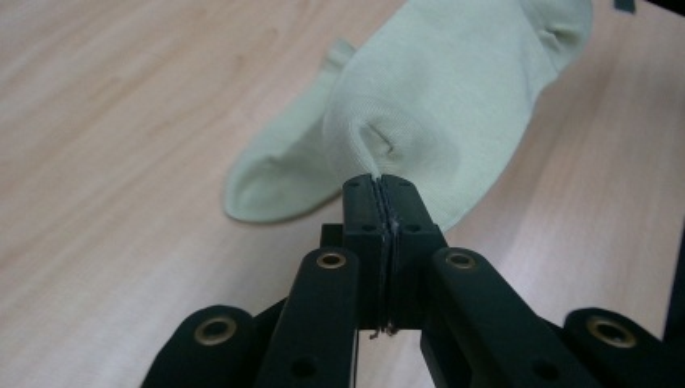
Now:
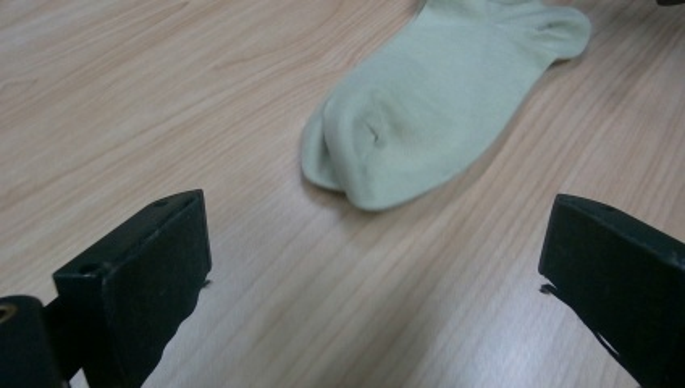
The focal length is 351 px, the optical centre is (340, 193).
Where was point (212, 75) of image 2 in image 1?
[146, 139]
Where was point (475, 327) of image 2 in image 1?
hidden
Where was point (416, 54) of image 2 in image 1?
[299, 103]
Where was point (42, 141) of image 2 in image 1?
[24, 210]
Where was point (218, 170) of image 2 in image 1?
[160, 214]
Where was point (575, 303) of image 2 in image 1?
on the gripper
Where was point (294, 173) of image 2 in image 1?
[214, 209]
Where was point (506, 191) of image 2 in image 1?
hidden
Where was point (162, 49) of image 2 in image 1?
[104, 122]
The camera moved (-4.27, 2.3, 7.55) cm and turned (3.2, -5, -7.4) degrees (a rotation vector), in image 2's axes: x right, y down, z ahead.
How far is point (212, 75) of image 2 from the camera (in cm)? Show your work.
Match in image 1: (146, 139)
Lens distortion: small
Corrected for the turn = (146, 139) rotated by (-3.2, 5, 7.4) degrees = (192, 139)
Parallax in y = 139 − 75 = 64 px
Pixels from centre = 139 − 193 = -54 px
Depth = (focal length × move down − pixels from centre × move ahead) ÷ parallax = (351 × 2.3 − (-54) × 7.55) ÷ 64 = (807.3 − (-407.7)) ÷ 64 = 1215 ÷ 64 = 19.0 cm
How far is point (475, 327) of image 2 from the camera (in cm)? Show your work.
Match in image 1: hidden, so can't triangulate
Depth ≈ 12.9 cm
